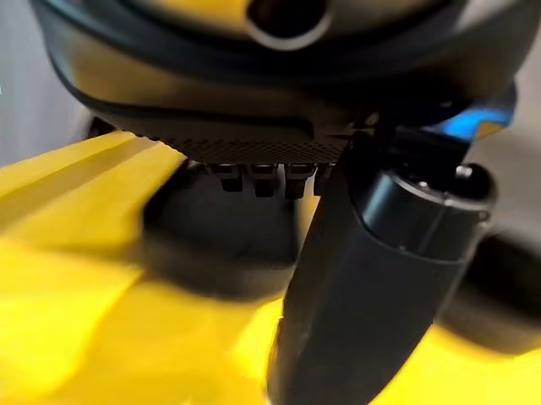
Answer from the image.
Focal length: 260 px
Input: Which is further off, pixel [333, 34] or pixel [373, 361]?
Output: pixel [373, 361]
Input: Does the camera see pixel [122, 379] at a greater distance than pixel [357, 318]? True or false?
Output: true
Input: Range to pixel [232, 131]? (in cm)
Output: 6.4
